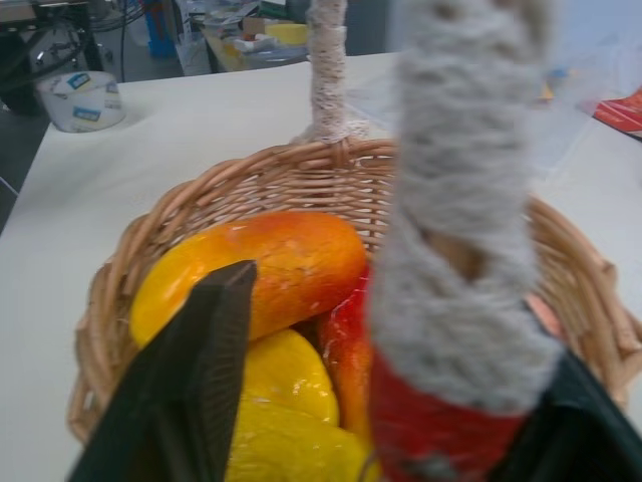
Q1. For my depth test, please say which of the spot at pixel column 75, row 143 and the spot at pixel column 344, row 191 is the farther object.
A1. spot at pixel column 75, row 143

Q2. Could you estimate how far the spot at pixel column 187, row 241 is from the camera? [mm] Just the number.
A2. 168

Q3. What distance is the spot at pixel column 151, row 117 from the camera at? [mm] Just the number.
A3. 494

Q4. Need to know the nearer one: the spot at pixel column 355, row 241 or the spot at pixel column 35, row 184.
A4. spot at pixel column 355, row 241

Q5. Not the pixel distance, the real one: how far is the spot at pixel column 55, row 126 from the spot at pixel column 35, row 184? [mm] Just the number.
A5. 121

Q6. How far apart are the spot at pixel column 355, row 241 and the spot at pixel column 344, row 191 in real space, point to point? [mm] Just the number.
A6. 59

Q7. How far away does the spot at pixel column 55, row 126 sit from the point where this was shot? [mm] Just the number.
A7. 465

